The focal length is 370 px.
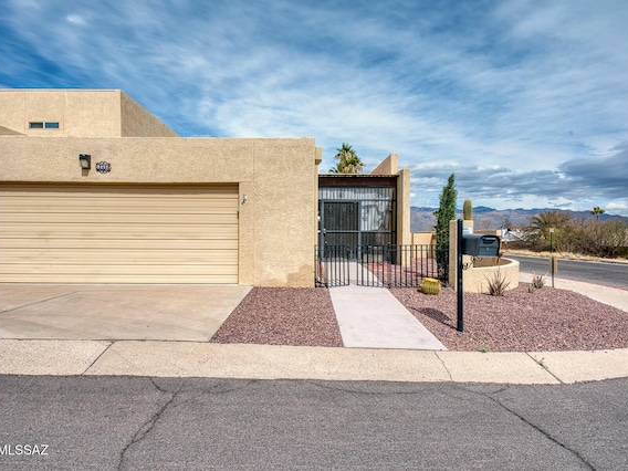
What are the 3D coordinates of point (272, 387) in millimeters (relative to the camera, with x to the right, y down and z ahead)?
(-454, 1658, 4026)

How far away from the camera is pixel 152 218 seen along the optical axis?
31.2 feet

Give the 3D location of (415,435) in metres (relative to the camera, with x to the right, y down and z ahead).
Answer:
(0.86, 1.71, 3.19)

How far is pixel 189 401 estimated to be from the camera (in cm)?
365

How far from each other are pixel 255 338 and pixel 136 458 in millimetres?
2795

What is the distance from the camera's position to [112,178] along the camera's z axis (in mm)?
9236

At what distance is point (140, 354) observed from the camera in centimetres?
478

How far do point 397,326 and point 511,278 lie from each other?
515 cm

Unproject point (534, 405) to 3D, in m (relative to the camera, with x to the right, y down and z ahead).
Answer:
(2.22, 1.71, 3.78)

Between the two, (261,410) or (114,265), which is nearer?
(261,410)

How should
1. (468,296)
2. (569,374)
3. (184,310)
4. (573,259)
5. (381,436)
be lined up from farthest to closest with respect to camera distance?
(573,259), (468,296), (184,310), (569,374), (381,436)

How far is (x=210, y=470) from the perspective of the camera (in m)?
2.65

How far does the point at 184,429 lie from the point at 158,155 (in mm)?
7624

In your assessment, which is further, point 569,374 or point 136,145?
point 136,145

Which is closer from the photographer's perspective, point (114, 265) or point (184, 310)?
point (184, 310)

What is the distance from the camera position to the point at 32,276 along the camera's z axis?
31.0ft

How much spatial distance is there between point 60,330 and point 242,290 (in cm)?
403

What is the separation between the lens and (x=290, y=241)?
9458 millimetres

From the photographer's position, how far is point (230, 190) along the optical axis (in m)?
9.53

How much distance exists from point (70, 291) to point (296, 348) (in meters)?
6.45

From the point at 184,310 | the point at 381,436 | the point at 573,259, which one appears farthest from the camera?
the point at 573,259

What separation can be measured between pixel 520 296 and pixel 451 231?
217 cm

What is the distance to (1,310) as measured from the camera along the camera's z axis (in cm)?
664
